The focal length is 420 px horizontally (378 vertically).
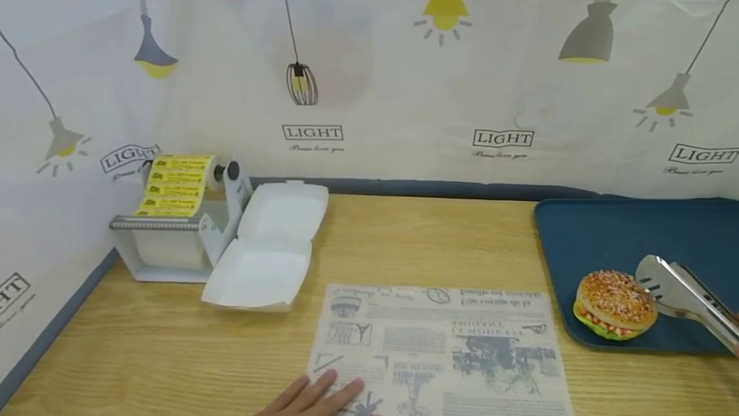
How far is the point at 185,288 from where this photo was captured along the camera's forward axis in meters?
0.61

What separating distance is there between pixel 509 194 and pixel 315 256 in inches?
13.53

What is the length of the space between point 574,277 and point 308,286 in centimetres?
36.5

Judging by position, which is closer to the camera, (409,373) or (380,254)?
(409,373)

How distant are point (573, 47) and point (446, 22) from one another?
0.552 ft

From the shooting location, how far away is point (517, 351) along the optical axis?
0.49 metres

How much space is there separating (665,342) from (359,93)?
0.52 metres

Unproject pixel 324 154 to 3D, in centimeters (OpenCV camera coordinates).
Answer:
(-7.1, -9.8, 68.0)

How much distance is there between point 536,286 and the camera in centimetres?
55.5

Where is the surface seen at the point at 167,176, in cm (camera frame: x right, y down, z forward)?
(-28.2, -5.0, 60.8)

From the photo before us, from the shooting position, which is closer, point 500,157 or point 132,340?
point 132,340

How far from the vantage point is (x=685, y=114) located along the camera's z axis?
20.49 inches

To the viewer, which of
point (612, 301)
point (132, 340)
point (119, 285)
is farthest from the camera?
point (119, 285)

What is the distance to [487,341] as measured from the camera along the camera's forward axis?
0.51 m

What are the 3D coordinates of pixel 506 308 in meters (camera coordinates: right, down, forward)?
(0.179, 0.145, 0.537)

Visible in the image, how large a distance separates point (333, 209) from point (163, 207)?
0.24 m

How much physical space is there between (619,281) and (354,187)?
427mm

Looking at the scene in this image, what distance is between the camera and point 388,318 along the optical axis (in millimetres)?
543

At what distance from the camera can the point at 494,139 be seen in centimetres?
61.8

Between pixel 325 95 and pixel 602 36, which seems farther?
pixel 325 95

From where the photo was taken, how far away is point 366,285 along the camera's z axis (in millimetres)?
579

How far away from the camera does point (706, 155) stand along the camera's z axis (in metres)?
0.56

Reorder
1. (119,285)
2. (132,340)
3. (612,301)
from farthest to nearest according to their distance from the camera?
(119,285), (132,340), (612,301)
